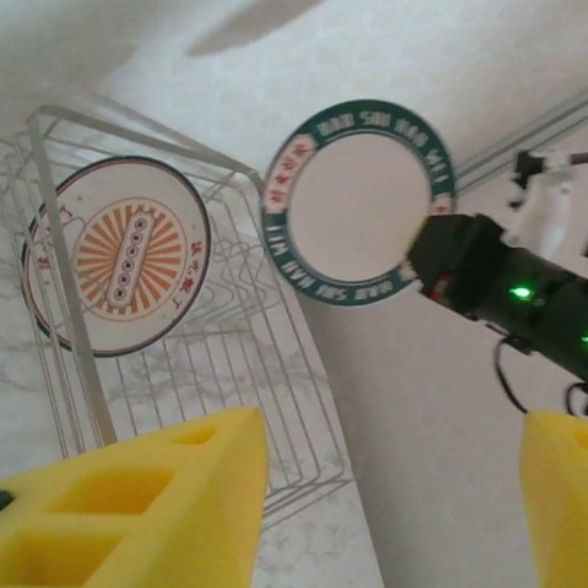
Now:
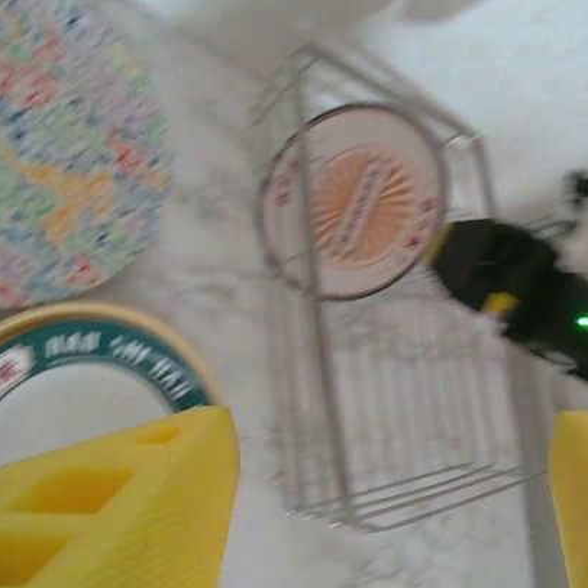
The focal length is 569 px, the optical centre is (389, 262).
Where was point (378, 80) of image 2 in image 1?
[135, 130]
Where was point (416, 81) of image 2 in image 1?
[177, 127]
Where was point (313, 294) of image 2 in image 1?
[88, 354]
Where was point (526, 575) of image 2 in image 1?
[374, 572]
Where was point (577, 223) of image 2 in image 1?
moved
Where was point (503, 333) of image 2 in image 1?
moved
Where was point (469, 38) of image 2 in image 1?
[219, 83]
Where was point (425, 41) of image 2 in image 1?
[175, 89]
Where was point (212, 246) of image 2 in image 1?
out of view
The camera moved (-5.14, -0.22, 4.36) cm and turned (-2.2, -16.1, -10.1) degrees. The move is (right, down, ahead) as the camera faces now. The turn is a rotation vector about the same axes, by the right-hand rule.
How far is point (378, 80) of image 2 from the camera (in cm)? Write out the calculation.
In image 1: (135, 130)
Lens distortion: small
With the camera's turn undone = (135, 130) rotated by (2.2, 16.1, 10.1) degrees = (334, 91)
Disparity in x = 334 - 378 = -44 px
Pixels from centre = 334 - 389 = -55 px
Depth = (focal length * move right - pixels from centre * move ahead) / disparity = (569 * (-5.14) - (-55) * 4.36) / (-44) = (-2924.66 - (-239.8)) / (-44) = -2684.86 / (-44) = 61.0 cm
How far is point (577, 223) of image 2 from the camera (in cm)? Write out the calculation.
In image 1: it moved, so can't triangulate
Depth by eye ≈ 37.5 cm
